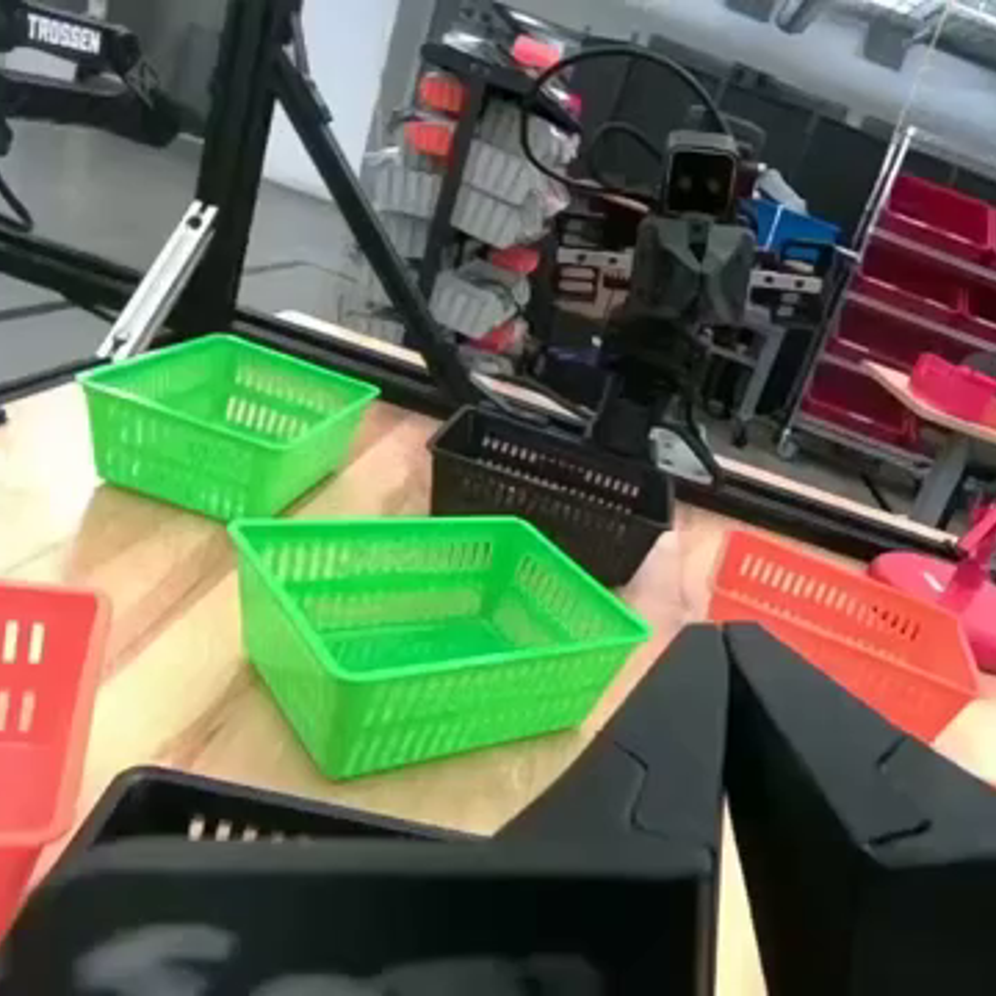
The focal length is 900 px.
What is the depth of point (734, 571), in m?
0.556
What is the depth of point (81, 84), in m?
0.819
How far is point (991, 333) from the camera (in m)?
3.949
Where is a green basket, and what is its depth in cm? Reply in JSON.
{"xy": [438, 637], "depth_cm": 43.5}
